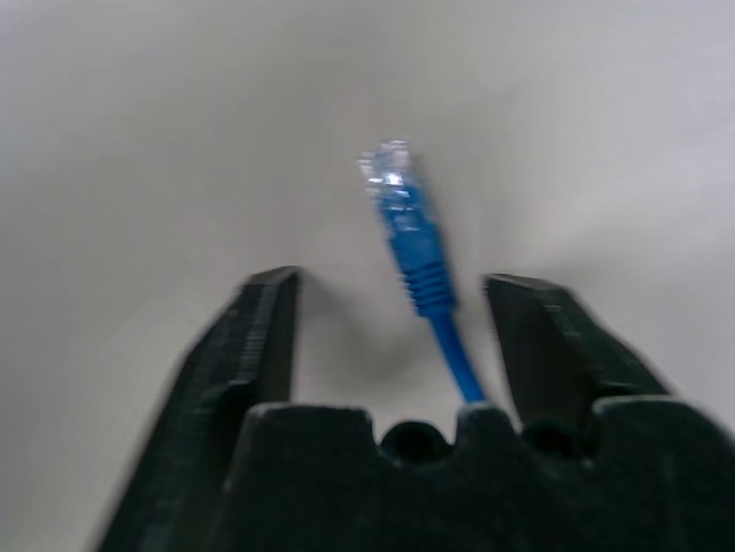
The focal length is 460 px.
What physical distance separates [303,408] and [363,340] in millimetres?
48

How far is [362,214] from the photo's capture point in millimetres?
106

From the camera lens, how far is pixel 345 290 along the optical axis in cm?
10.6

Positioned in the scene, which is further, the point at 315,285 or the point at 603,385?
the point at 315,285

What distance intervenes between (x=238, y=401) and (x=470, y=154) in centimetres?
7.2

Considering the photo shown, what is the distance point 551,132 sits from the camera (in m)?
0.10

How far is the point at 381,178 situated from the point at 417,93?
0.066 feet

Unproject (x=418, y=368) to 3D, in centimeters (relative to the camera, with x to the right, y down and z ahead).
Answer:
(1.4, 2.3, 10.7)

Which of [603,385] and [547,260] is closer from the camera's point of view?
[603,385]

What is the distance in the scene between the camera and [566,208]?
0.10 metres

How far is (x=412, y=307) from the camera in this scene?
0.349ft

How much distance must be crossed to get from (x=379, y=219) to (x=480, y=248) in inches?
0.97

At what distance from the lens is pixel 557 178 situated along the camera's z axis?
0.336 feet

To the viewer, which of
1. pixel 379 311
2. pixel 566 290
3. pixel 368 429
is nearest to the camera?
pixel 368 429

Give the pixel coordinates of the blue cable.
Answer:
(417,259)

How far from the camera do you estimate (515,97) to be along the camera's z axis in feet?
0.33

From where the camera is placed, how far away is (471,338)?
0.11 metres

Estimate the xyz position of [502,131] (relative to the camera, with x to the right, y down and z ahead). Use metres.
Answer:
(0.032, -0.031, 0.101)
